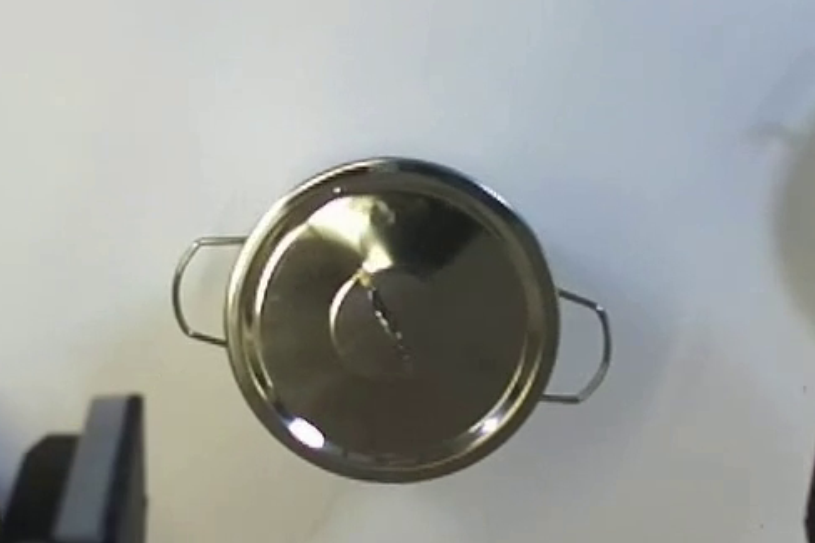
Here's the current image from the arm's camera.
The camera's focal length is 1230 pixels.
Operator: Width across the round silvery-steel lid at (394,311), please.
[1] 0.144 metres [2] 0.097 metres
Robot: 2
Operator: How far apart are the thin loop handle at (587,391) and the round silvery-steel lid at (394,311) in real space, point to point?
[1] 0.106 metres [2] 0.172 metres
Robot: 1
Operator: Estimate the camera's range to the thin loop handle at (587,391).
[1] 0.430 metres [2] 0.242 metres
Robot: 1
